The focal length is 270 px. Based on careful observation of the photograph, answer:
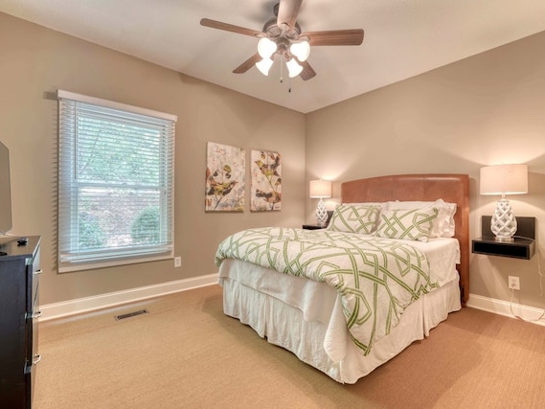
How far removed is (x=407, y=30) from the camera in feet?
8.19

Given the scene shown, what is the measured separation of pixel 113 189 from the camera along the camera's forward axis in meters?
2.93

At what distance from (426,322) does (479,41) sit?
8.97ft

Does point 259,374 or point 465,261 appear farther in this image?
point 465,261

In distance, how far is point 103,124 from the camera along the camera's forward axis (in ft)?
9.37

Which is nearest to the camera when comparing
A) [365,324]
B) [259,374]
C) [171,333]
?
[365,324]

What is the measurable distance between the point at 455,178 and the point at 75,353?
3.78 meters

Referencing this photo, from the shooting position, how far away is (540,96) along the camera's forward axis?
8.18 feet

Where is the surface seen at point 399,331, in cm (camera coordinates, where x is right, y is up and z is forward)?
(91, -91, 192)

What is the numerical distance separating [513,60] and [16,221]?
4.91 metres

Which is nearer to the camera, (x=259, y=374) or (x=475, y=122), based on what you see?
(x=259, y=374)

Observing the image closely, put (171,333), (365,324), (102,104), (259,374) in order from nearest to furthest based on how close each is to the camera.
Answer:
(365,324), (259,374), (171,333), (102,104)

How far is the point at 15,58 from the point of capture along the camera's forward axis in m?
2.47

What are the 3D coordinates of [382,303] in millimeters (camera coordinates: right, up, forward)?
(658, -588, 1608)

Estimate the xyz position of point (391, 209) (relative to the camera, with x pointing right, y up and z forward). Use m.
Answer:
(1.37, -0.06, 3.11)

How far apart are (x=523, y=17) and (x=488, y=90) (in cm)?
66

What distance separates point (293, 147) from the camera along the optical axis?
469cm

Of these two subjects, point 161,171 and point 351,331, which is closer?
point 351,331

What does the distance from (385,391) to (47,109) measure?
11.7ft

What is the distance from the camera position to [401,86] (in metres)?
3.48

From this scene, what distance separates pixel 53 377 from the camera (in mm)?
1722

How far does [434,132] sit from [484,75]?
2.30 feet

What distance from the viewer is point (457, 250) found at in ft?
8.97
